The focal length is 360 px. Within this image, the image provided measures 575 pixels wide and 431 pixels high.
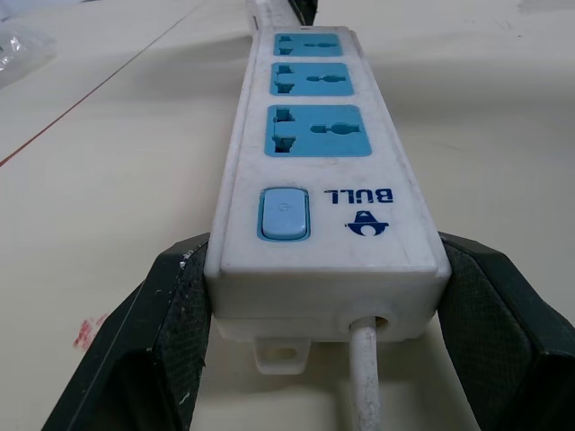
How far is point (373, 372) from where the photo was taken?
7.8 centimetres

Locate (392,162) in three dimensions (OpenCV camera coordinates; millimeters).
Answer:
(31, -16, 103)

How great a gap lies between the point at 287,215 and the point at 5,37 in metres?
0.372

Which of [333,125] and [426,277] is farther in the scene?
[333,125]

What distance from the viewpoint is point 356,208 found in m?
0.089

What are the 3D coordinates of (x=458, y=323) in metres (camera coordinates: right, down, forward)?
(0.038, 0.024, 0.078)

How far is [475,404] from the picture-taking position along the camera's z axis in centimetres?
7.1

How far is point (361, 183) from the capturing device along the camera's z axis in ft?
0.315

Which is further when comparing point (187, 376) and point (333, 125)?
point (333, 125)

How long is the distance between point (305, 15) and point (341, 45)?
9.2cm

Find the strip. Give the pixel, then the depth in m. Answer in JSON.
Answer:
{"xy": [314, 161], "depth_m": 0.104}

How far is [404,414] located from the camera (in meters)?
0.083

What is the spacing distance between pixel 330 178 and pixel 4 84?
13.28 inches

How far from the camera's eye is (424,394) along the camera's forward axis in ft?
0.279

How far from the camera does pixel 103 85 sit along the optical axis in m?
0.271

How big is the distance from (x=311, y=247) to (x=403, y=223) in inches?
0.94

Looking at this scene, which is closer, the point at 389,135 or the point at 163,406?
the point at 163,406

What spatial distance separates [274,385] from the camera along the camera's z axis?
0.092 m
